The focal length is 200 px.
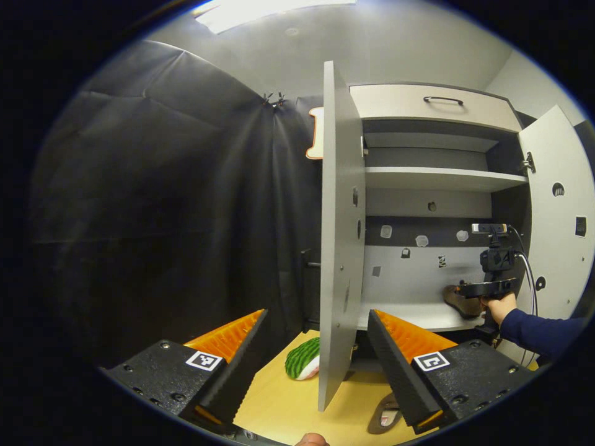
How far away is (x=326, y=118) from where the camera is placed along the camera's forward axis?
0.205m

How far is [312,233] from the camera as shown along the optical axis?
89.9 cm

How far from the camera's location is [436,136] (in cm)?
43.1

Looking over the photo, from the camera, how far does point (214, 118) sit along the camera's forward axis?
2.085ft

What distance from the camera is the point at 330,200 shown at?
20.6 centimetres

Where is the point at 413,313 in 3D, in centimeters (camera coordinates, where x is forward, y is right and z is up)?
(46.9, 34.6, -31.8)

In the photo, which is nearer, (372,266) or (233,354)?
(233,354)

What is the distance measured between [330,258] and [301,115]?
3.105ft

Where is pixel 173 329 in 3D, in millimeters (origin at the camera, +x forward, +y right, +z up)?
(439, -395, -365)

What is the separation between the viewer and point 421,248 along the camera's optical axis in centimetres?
58.9

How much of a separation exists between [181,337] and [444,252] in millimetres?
946

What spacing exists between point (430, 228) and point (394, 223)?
0.134 metres

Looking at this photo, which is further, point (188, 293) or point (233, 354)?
point (188, 293)

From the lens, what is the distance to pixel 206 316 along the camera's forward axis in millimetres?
562

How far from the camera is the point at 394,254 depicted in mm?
634

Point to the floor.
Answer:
[289,409]

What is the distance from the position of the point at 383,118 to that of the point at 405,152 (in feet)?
0.845

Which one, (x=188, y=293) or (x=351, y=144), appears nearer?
(x=351, y=144)
